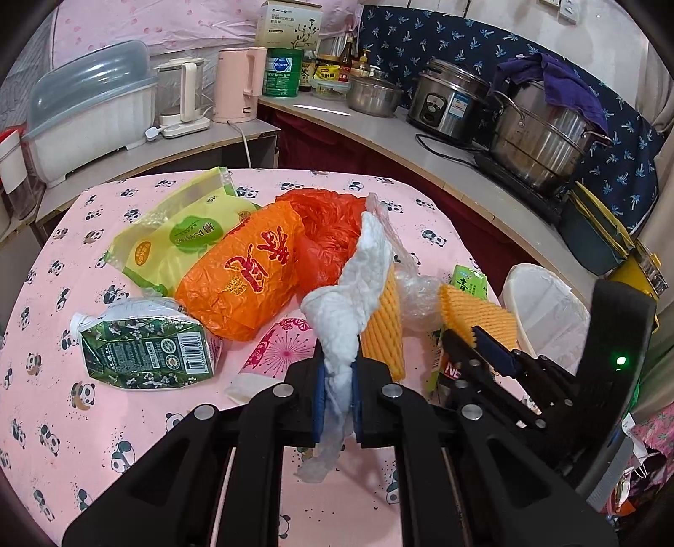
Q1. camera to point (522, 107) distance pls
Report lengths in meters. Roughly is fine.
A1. Point (522, 107) sits about 0.40 m away.

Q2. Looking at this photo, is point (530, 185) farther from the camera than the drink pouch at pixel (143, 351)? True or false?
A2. true

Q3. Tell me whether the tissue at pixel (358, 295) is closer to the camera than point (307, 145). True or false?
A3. true

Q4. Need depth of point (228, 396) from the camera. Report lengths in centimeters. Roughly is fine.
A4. About 16 cm from the camera.

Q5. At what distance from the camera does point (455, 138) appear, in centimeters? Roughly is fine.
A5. Roughly 68 cm.

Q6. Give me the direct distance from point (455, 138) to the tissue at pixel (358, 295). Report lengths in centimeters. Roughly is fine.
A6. The distance is about 79 cm.

